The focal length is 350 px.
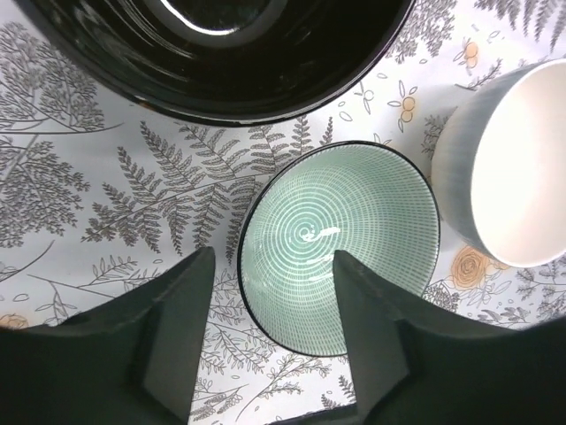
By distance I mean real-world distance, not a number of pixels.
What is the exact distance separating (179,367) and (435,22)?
0.812ft

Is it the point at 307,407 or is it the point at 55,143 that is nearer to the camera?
the point at 55,143

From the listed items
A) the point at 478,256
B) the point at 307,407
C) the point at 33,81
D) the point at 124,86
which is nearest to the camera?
the point at 124,86

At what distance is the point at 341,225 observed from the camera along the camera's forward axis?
217 mm

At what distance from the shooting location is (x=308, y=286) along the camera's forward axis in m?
0.217

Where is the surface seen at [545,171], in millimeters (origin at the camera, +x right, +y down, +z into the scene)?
(186, -31, 236)

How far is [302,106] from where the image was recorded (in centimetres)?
9.7

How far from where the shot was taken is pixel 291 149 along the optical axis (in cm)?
21.1

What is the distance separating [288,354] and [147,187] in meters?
0.150

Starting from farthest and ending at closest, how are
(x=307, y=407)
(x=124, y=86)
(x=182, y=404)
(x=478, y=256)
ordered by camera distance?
(x=478, y=256) → (x=307, y=407) → (x=182, y=404) → (x=124, y=86)

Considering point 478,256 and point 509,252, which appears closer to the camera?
point 509,252

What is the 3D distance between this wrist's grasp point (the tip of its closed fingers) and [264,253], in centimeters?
6.7

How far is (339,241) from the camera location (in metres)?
0.219

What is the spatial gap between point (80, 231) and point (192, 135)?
0.260 feet

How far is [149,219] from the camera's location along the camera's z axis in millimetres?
194

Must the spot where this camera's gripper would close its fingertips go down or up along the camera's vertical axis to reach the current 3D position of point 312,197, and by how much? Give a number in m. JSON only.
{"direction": "up", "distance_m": 0.030}

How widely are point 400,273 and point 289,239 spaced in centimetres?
6.9

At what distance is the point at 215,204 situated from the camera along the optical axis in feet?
0.670

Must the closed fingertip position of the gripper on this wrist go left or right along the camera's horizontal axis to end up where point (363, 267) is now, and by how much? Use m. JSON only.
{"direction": "right", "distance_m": 0.031}

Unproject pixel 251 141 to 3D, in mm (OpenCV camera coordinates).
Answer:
(-14, -43, 202)

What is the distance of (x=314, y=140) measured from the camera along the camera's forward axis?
215mm

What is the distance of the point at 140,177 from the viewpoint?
0.187 metres

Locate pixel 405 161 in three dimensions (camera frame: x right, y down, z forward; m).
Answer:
(0.064, -0.027, 0.171)

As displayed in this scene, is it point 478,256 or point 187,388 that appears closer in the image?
point 187,388

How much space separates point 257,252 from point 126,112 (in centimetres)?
10.6

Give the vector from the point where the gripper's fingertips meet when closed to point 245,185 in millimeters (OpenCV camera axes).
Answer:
(-17, -36, 58)
